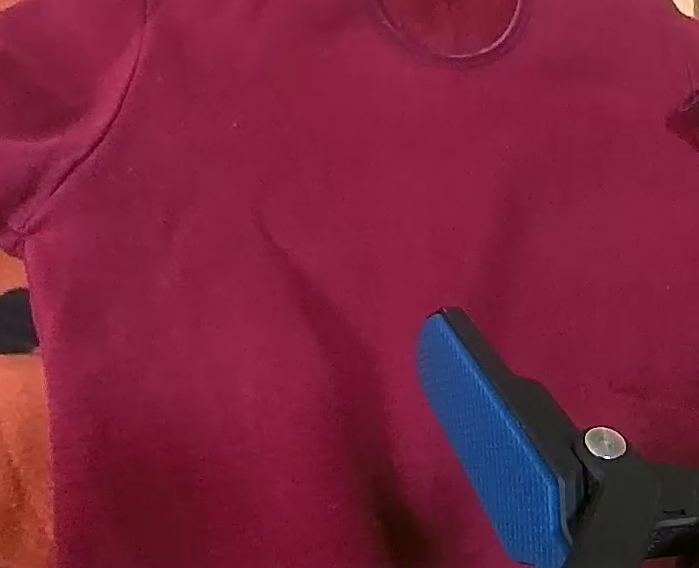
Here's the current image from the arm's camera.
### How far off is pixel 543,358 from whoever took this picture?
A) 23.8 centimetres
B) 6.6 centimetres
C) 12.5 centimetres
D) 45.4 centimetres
A) 23.8 centimetres

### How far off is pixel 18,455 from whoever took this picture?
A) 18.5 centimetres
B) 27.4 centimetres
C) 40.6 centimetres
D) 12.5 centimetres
A) 18.5 centimetres

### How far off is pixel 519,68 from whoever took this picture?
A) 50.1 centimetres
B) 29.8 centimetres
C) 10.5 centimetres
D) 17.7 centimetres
B) 29.8 centimetres

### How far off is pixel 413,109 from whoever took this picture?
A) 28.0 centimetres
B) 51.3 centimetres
A) 28.0 centimetres

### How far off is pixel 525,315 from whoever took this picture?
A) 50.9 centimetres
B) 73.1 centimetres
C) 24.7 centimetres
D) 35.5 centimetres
C) 24.7 centimetres

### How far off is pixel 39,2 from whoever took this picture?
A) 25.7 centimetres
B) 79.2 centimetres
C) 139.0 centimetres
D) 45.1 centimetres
A) 25.7 centimetres

